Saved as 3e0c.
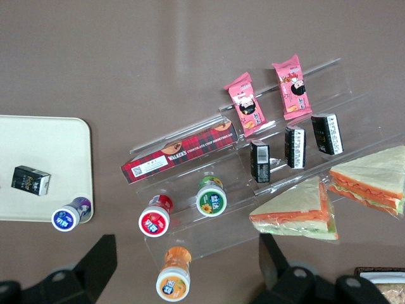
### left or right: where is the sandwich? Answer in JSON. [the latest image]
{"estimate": "right"}

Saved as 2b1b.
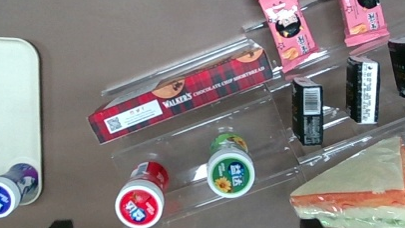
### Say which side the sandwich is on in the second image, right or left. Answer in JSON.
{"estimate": "right"}

